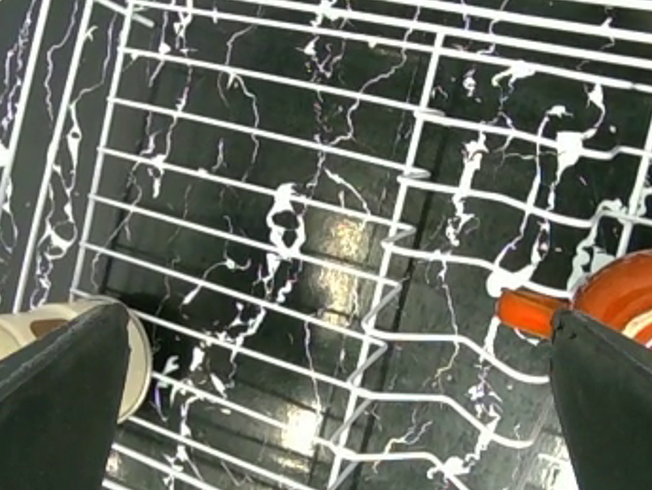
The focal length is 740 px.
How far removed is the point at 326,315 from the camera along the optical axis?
416 mm

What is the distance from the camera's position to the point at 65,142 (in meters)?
0.481

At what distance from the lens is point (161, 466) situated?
448mm

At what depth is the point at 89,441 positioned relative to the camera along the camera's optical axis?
0.129 metres

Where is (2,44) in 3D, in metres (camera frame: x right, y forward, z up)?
(-0.219, 0.501, 0.136)

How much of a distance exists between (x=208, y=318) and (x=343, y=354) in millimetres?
86

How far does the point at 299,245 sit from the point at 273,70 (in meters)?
0.103

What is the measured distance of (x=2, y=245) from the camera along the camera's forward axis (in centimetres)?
49.7

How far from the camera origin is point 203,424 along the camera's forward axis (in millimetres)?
441

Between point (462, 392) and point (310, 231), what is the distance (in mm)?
121

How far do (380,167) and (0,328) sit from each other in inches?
8.31

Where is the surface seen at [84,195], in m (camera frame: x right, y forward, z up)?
(-0.154, 0.475, 0.031)

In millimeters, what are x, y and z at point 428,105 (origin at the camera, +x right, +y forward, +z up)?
(55, 395, 75)

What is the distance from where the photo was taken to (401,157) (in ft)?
1.321

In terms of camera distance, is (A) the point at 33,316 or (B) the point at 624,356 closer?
(B) the point at 624,356

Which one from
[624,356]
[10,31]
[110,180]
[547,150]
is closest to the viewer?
[624,356]

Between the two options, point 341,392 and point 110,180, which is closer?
point 341,392

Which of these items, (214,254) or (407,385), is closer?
(407,385)

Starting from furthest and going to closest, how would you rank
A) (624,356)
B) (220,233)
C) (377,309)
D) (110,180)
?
(110,180), (220,233), (377,309), (624,356)

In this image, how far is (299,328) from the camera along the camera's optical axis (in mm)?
421

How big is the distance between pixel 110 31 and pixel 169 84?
5.8 cm

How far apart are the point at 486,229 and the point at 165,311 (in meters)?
0.199

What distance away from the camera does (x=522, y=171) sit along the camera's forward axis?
0.380 m
